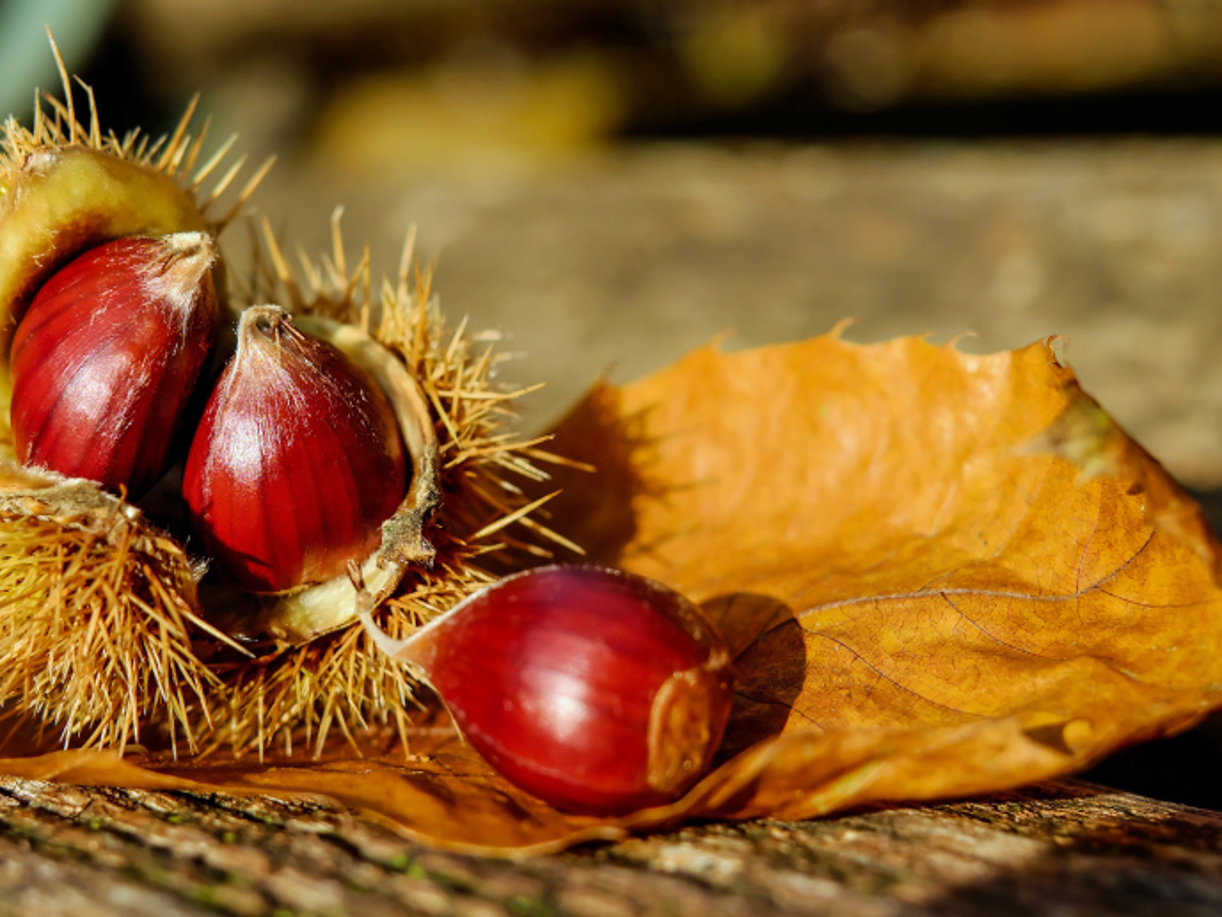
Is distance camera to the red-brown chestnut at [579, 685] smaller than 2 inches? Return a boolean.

false

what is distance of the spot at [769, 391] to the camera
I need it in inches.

6.7 inches

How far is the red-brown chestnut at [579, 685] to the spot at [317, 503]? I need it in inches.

1.3 inches

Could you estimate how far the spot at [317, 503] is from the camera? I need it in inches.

5.5 inches

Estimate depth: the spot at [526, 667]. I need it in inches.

4.9 inches

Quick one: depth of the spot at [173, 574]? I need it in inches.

5.5 inches

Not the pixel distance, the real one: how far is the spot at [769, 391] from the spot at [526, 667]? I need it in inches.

2.4 inches

